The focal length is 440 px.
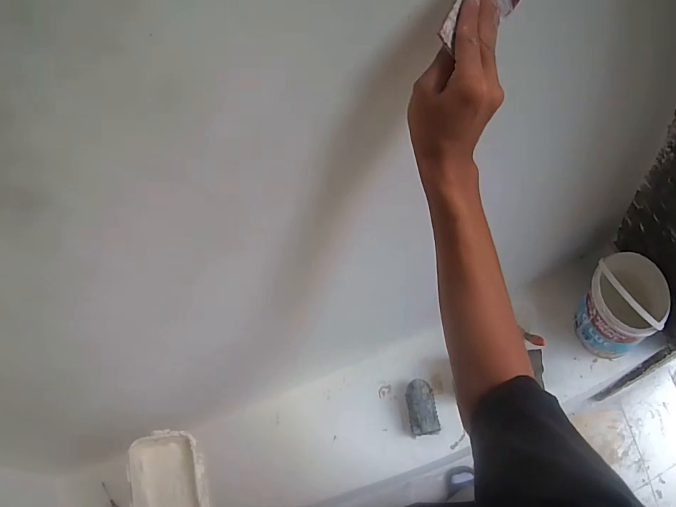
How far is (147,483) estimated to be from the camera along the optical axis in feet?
1.544

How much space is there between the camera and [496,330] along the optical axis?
0.359m

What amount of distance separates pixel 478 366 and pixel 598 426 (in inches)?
50.92

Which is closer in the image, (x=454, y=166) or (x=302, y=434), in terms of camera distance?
(x=454, y=166)

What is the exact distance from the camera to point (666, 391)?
49.24 inches

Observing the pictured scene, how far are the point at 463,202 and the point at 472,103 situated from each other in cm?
8.7

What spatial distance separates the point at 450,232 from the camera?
1.209 ft

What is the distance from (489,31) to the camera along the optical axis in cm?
31.7

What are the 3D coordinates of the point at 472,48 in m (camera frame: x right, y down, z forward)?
(0.103, -0.162, 0.306)

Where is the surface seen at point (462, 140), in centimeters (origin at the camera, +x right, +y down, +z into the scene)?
(10.0, -9.3, 34.0)

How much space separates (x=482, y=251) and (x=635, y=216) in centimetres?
74.2

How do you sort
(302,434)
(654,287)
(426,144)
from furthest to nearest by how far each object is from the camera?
1. (302,434)
2. (654,287)
3. (426,144)

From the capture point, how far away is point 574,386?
0.844m

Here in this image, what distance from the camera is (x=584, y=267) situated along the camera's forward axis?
0.979m

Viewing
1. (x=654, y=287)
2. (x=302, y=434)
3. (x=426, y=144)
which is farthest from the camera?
(x=302, y=434)

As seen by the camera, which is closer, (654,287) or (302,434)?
(654,287)

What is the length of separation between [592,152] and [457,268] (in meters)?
0.843

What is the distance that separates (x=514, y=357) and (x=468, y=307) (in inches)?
2.38

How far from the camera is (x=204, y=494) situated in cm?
43.1

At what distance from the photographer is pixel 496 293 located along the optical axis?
36.9 centimetres

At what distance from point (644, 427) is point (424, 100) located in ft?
4.989

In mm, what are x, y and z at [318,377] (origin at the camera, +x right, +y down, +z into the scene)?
(-46, 286, 986)
